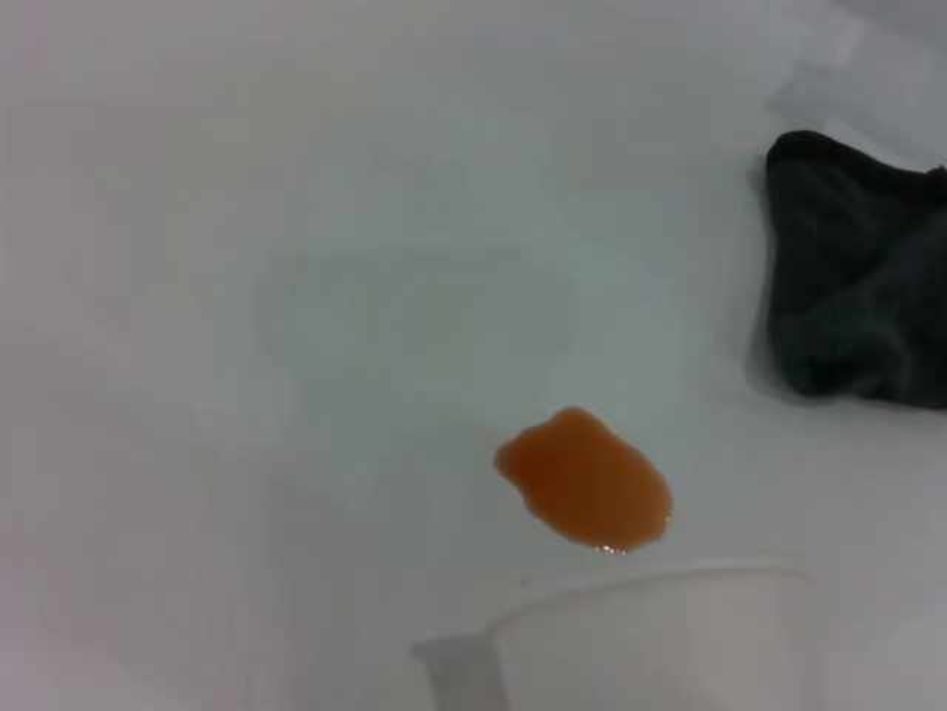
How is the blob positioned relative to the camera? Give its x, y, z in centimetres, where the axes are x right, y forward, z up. [3.5, 26.0, -3.4]
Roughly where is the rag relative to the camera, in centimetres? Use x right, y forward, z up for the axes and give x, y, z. [12.5, 28.8, 2.2]
